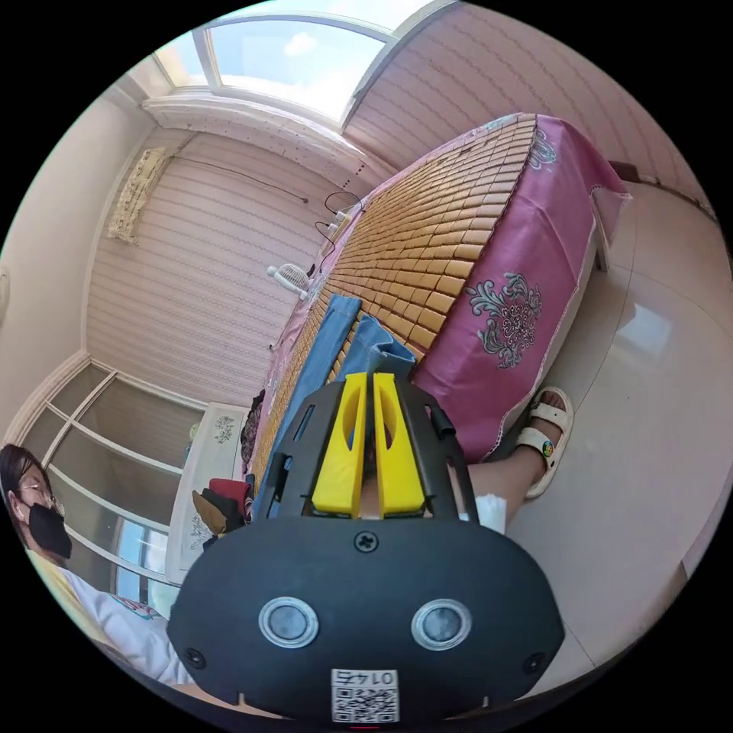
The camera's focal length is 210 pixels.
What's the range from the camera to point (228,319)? 188.7 centimetres
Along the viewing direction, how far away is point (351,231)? 89.3 centimetres
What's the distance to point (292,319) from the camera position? 164.5 centimetres
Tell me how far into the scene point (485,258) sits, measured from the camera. 21.6 centimetres
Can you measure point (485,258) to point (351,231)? 89.4 centimetres
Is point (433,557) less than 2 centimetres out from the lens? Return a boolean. False
